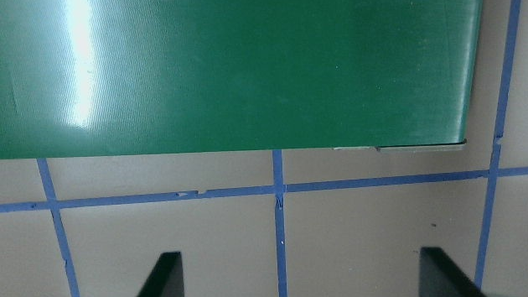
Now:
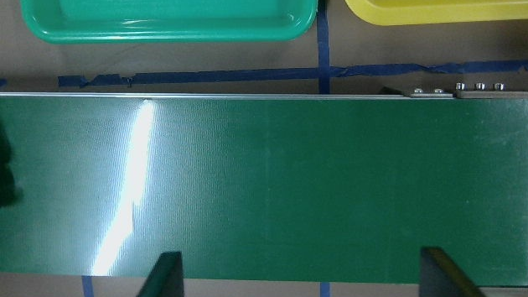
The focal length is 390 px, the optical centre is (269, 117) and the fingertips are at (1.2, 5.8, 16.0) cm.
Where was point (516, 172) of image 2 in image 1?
[443, 32]
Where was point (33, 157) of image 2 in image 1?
out of view
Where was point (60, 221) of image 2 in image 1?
[6, 106]
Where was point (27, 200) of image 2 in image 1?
out of view
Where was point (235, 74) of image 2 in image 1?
out of view
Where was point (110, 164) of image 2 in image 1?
[51, 43]
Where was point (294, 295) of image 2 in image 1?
[250, 178]
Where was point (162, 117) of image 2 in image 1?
out of view
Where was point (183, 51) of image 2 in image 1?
out of view
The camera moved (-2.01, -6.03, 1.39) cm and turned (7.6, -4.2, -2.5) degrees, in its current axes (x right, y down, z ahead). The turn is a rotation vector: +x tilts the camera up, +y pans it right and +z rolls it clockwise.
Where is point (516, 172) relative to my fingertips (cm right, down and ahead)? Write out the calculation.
Same point in image 1: (443, 32)
Lens distortion: small
With the camera's turn undone = (443, 32) rotated by (-7.6, 4.2, 2.5) degrees = (477, 91)
Parallax in y = 91 - 172 = -81 px
Pixels from centre = 91 - 117 = -26 px
Depth = (focal length × move down - pixels from centre × move ahead) / parallax = (390 × (-6.03) - (-26) × 1.39) / (-81) = (-2351.7 - (-36.14)) / (-81) = -2315.56 / (-81) = 28.6 cm
Right of the camera = (x - centre x) × depth / focal length = (516 - 269) × 28.6 / 390 = 18.1 cm
Down from the camera = (y - centre y) × depth / focal length = (172 - 117) × 28.6 / 390 = 4.0 cm
Offset = (right, down, depth) - fingertips = (18.1, 4.0, 28.6) - (1.2, 5.8, 16.0) = (16.9, -1.8, 12.6) cm
Would the fingertips close on that exact spot? no
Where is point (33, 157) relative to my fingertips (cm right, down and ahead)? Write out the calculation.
Same point in image 1: out of view, so can't triangulate
Depth ≈ 30.7 cm
Right of the camera = (x - centre x) × depth / focal length = (33 - 269) × 30.7 / 390 = -18.6 cm
Down from the camera = (y - centre y) × depth / focal length = (157 - 117) × 30.7 / 390 = 3.1 cm
Offset = (right, down, depth) - fingertips = (-18.6, 3.1, 30.7) - (1.2, 5.8, 16.0) = (-19.8, -2.7, 14.7) cm
Would the fingertips close on that exact spot? no
